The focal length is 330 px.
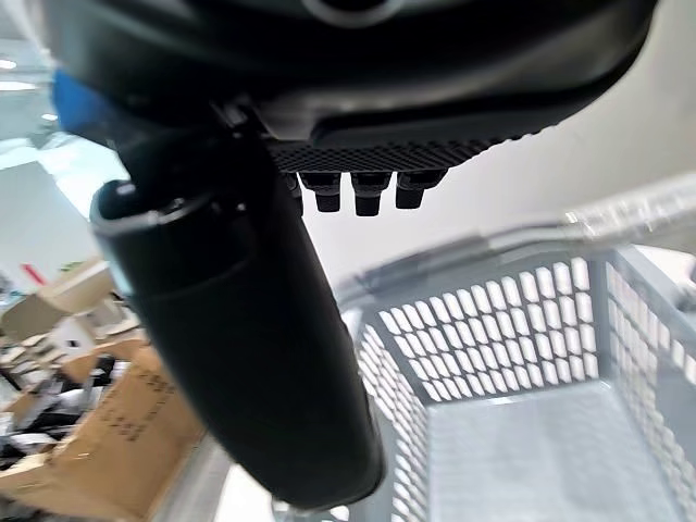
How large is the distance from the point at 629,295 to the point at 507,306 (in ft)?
0.312

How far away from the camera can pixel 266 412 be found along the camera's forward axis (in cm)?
6.4

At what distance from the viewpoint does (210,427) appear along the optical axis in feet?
0.216

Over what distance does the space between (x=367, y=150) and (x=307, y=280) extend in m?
0.032

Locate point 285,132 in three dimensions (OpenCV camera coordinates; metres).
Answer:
(-0.011, -0.026, 0.061)

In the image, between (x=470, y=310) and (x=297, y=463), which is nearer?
(x=297, y=463)

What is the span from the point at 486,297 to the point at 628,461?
195 mm

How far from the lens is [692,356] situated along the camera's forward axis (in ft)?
0.609

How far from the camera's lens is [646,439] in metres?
0.301

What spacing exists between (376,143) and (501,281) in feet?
0.935

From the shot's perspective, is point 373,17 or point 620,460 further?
point 620,460

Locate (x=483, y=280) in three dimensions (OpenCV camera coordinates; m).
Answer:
(0.130, 0.008, 0.314)

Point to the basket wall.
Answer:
(479, 338)

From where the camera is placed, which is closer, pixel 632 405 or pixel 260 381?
pixel 260 381

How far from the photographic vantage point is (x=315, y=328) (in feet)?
0.205

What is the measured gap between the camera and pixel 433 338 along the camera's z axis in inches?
14.17

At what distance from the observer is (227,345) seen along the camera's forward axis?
57 mm

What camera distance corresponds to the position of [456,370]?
0.380 m
